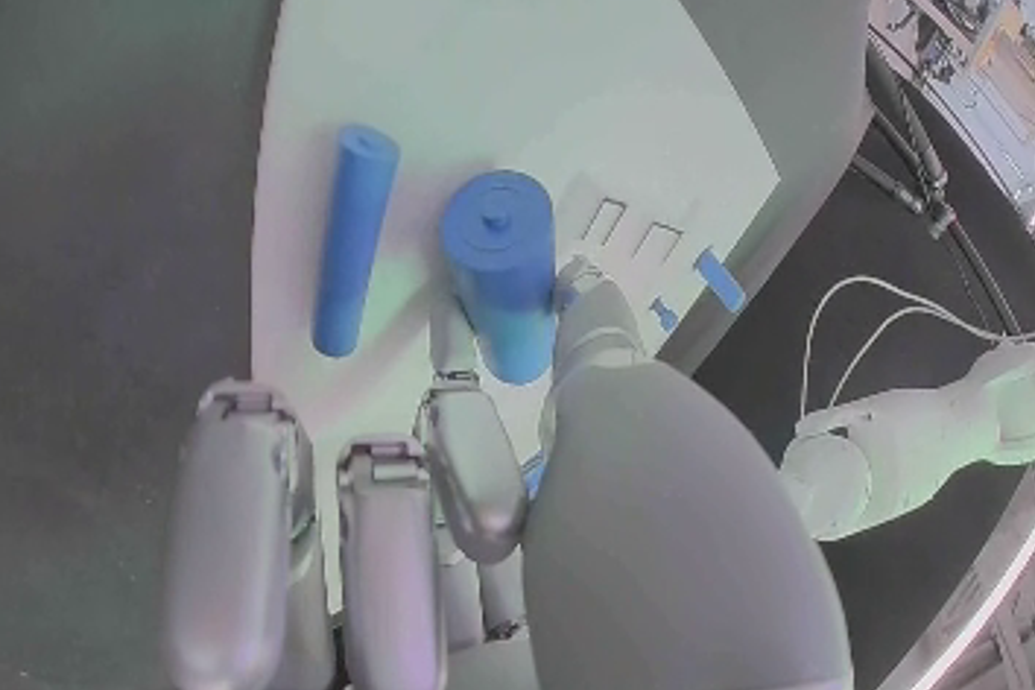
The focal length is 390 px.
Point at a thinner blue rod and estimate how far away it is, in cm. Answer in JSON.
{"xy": [352, 235], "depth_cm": 8.1}
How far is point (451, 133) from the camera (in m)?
0.097
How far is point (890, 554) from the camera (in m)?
0.799
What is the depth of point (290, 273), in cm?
9.1
